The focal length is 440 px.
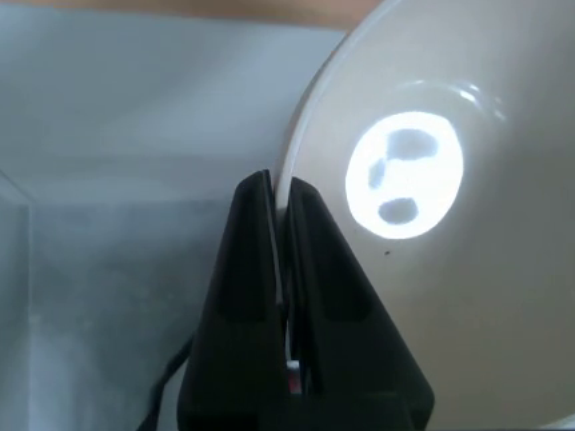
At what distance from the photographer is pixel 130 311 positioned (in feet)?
3.129

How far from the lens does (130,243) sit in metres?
0.940

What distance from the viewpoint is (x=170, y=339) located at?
0.978 m

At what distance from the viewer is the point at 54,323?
2.961 ft

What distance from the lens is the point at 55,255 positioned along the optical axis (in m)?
0.887

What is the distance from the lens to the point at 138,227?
0.944 meters

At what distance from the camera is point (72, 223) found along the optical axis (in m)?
0.895

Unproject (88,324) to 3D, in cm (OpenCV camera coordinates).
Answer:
(-44.2, 24.4, 93.0)

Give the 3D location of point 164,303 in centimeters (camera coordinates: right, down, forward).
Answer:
(-28.1, 20.1, 97.4)

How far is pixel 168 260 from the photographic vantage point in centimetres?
97.0

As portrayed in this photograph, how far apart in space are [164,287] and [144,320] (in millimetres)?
89

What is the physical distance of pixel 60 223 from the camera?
0.887 metres

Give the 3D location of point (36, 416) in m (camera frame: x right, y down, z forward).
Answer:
(-0.552, 0.445, 0.907)
